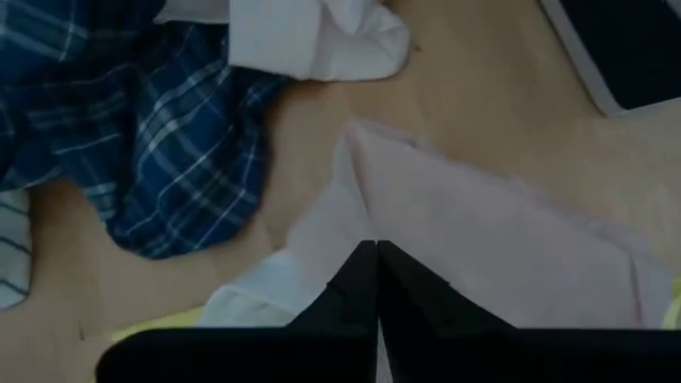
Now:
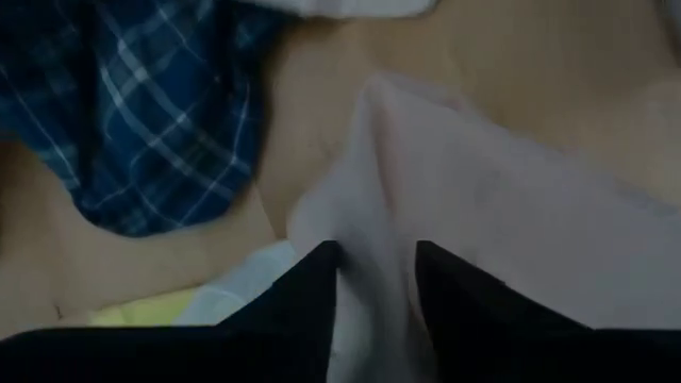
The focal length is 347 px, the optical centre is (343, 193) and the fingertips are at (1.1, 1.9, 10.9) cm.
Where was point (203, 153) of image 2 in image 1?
[218, 187]
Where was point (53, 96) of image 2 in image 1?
[102, 143]
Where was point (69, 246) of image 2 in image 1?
[97, 271]
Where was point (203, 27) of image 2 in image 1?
[222, 89]
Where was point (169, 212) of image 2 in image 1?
[189, 235]
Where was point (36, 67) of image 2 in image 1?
[92, 121]
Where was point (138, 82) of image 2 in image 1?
[169, 131]
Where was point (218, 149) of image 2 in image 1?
[230, 184]
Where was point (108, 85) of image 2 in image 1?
[144, 135]
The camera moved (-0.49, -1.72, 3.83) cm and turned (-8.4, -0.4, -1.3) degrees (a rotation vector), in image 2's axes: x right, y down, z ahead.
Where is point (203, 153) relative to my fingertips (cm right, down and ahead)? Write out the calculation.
Same point in image 1: (218, 187)
Lens distortion: small
Corrected for the turn = (218, 187) rotated by (8.4, 0.4, 1.3) degrees = (220, 133)
Shift in y = 133 − 153 = -20 px
Pixels from centre = 133 − 193 = -60 px
Depth = (focal length × move down − pixels from centre × move ahead) / shift = (347 × (-1.72) − (-60) × 3.83) / (-20) = (-596.84 − (-229.8)) / (-20) = -367.04 / (-20) = 18.4 cm
Right of the camera = (x − centre x) × depth / focal length = (203 − 343) × 18.4 / 347 = -7.4 cm
Down from the camera = (y − centre y) × depth / focal length = (153 − 193) × 18.4 / 347 = -2.1 cm
Offset = (right, down, depth) − fingertips = (-7.4, -2.1, 18.4) − (1.1, 1.9, 10.9) = (-8.5, -4.0, 7.5) cm
Is that point where the fingertips would close? no
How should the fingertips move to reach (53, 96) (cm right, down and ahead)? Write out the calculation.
Same point in image 1: (102, 143)
Lens distortion: small
Corrected for the turn = (102, 143) rotated by (8.4, 0.4, 1.3) degrees = (99, 84)
Shift in x = 99 − 53 = 46 px
Pixels from centre = 99 − 343 = -244 px
Depth = (focal length × move right − pixels from centre × move ahead) / shift = (347 × (-0.49) − (-244) × 3.83) / 46 = (-170.03 − (-934.52)) / 46 = 764.49 / 46 = 16.6 cm
Right of the camera ≈ -14.1 cm
Down from the camera ≈ -4.7 cm
Offset = (right, down, depth) − fingertips = (-14.1, -4.7, 16.6) − (1.1, 1.9, 10.9) = (-15.2, -6.6, 5.7) cm
Is that point where the fingertips would close? no
